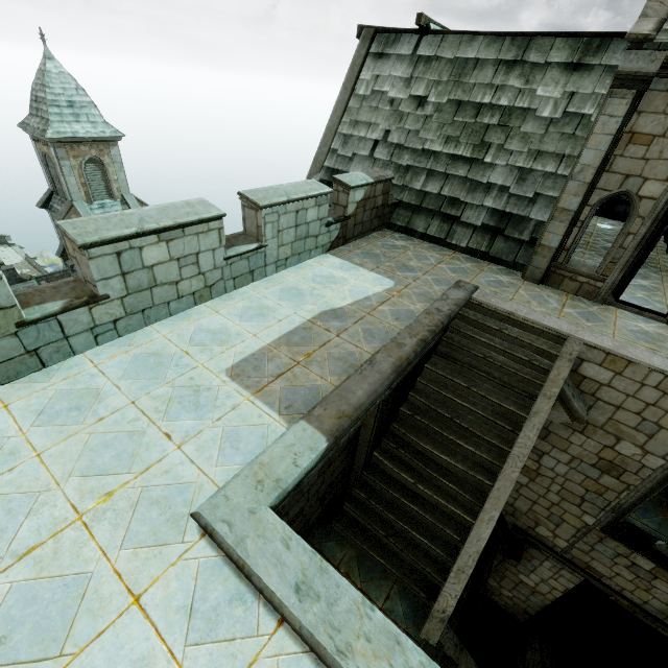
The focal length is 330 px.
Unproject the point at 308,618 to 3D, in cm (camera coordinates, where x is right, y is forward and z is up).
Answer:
(-21, 278, -237)

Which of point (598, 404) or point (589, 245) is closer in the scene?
point (598, 404)

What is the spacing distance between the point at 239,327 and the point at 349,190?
16.8 feet

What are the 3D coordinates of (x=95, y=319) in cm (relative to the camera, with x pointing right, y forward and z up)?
(-365, 512, 22)

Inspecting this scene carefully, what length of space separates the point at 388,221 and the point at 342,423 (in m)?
8.78

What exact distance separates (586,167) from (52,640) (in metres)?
10.9

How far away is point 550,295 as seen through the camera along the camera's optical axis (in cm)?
840

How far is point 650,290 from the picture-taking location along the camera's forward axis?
928cm

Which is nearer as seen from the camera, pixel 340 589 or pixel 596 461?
pixel 340 589

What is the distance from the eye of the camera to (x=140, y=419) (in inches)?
169

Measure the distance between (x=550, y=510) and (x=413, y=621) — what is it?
5495 millimetres

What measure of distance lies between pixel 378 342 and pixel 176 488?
3.85m

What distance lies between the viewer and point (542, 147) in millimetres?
9422

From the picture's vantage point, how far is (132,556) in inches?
121

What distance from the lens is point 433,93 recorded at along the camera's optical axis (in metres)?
11.0

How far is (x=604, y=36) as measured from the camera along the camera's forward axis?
8891mm

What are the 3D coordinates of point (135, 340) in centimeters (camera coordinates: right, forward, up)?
(-328, 552, -11)

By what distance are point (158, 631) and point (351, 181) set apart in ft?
30.6

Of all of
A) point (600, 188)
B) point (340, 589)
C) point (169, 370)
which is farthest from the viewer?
point (600, 188)

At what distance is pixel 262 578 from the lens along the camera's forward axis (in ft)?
9.75

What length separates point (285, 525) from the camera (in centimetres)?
336

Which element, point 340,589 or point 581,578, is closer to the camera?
point 340,589

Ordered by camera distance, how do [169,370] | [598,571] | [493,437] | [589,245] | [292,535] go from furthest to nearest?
[589,245], [598,571], [493,437], [169,370], [292,535]
